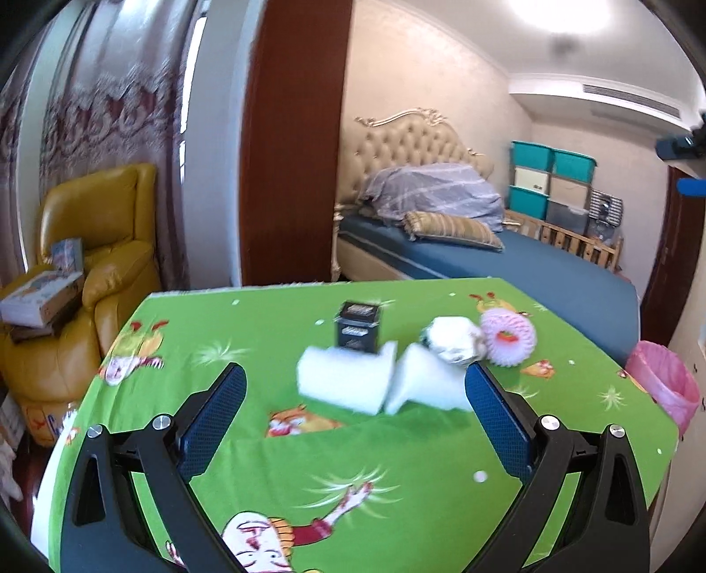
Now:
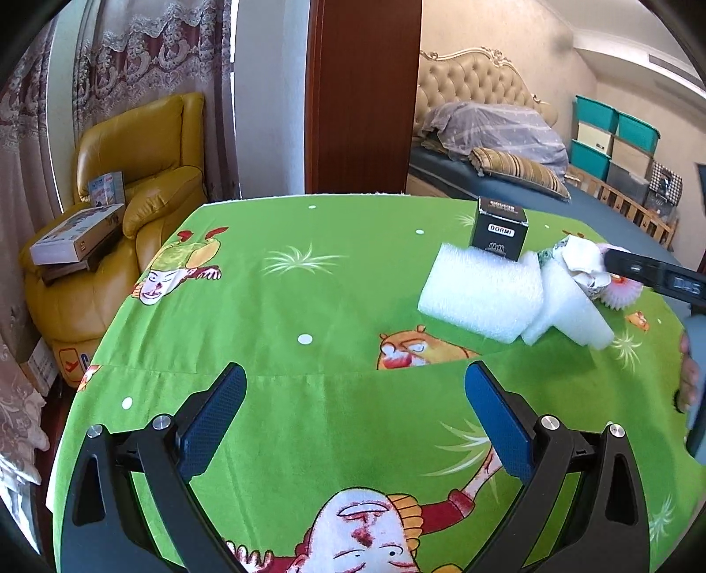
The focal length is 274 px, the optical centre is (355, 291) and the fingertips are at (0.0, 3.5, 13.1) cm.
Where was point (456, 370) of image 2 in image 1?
[323, 437]
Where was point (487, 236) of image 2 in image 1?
[343, 337]
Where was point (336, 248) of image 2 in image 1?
[249, 341]
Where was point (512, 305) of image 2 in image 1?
[365, 388]
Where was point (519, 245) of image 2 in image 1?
[373, 340]
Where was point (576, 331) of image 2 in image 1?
[437, 401]
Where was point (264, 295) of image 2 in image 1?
[193, 384]
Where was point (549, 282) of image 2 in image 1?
[404, 366]
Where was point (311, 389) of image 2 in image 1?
[221, 449]
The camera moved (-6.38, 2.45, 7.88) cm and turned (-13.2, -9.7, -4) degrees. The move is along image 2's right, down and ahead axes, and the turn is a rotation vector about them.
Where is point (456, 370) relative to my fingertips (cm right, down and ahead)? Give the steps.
Same point in image 1: (323, 437)
Lens distortion: too large to triangulate
Depth by eye ≈ 17.1 cm
Right of the camera ≈ 6.9 cm
Down from the camera ≈ 5.3 cm
From the fingertips = (right, down, depth) - fingertips = (6.9, 5.3, 17.1) - (0.0, 3.5, 13.1) = (6.9, 1.8, 4.0) cm
Would the fingertips close on that exact spot? no
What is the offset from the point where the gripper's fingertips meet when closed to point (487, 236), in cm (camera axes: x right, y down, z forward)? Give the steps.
Same point in image 1: (343, 337)
Lens distortion: too large to triangulate
Depth by eye ≈ 18.1 cm
Right of the camera ≈ 9.7 cm
Down from the camera ≈ -4.0 cm
From the fingertips = (right, down, depth) - fingertips = (9.7, -4.0, 18.1) - (0.0, 3.5, 13.1) = (9.7, -7.5, 5.0) cm
Would the fingertips close on that exact spot? no
